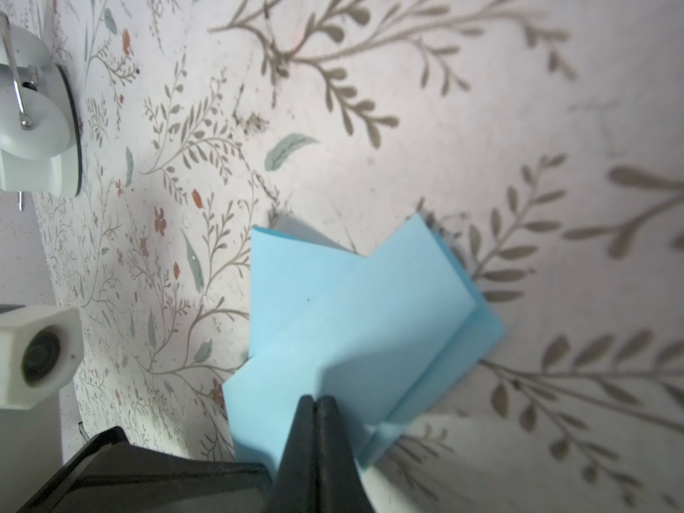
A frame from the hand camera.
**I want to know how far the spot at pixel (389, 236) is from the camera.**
7.4 centimeters.

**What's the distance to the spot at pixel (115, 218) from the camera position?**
20.7 centimeters.

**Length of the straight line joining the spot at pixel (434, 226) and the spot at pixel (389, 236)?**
1.1 centimeters.

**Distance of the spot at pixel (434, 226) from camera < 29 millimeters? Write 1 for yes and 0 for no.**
0

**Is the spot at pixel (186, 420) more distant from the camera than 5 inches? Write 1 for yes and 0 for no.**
1

